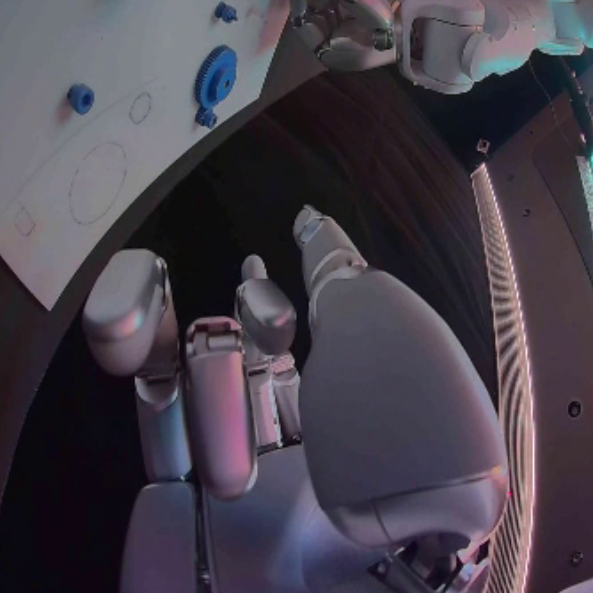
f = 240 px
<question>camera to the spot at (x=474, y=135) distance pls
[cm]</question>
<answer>Approximately 194 cm.</answer>
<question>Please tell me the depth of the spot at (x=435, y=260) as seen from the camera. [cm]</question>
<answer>Approximately 121 cm.</answer>
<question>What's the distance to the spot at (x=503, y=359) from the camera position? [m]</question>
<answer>Approximately 1.29 m.</answer>
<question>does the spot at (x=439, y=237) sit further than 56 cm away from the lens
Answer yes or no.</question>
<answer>Yes.</answer>
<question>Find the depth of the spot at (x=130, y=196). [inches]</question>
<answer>Approximately 9 in.</answer>
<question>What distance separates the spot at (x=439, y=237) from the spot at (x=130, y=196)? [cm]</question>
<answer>Approximately 155 cm.</answer>
